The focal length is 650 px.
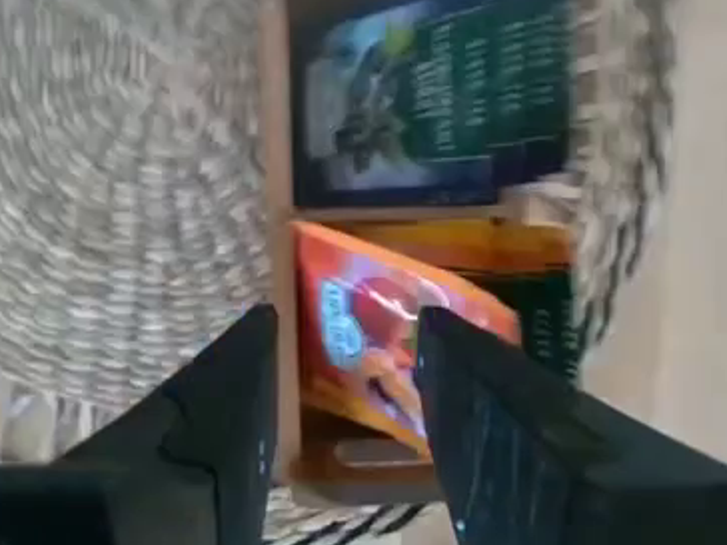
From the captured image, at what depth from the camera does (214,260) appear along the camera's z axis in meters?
0.239

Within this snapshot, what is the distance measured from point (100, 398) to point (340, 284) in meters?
0.115

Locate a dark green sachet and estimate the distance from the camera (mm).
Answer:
(452, 90), 184 mm

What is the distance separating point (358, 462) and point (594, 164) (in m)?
0.144

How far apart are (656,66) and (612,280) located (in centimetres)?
8.2

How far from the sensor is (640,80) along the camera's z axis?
0.253 meters

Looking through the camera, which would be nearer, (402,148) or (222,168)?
(402,148)

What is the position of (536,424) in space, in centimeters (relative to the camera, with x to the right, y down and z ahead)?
(1.8, 1.6, 7.2)

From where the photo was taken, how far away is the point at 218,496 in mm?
62

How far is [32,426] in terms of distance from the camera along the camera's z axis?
0.235 metres

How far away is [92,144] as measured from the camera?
9.12 inches

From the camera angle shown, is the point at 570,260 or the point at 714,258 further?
the point at 714,258

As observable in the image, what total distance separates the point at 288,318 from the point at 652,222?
0.149 m

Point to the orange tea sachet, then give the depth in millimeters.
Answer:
[394,344], 181 millimeters

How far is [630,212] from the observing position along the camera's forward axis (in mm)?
257

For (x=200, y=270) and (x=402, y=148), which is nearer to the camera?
(x=402, y=148)

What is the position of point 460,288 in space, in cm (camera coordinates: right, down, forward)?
(2.3, 0.4, 16.4)

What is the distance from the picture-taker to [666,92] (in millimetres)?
255

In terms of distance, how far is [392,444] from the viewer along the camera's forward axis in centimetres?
19.6
